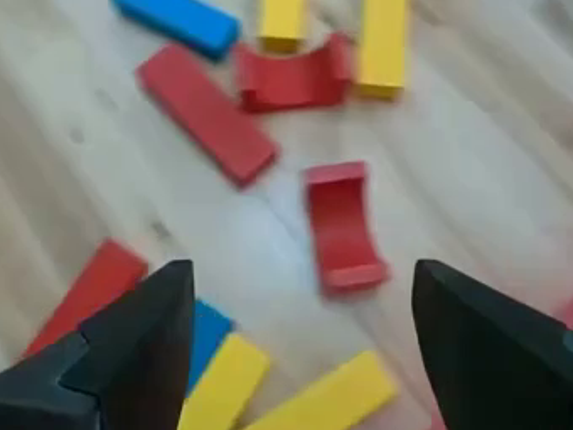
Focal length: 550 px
If the photo is revealed on screen with a downward wipe, which of the blue block at (150,2) or the red block at (177,81) shows up first?
the blue block
If a cursor moved straight across the picture from right to left, would it pass the blue block at (150,2) before the yellow oblong block at (282,31)?
no
Sideways bump of the blue block at (150,2) with the gripper: trailing edge is left or right, camera view?
right
Leave the leftmost of the two items and take the other. Which one gets taken, the red block at (177,81) or the yellow oblong block at (282,31)?
the yellow oblong block
If a tool sits on the left side of the red block at (177,81) in the camera's view and pushes it sideways, will the red block at (177,81) move away from the gripper?
no
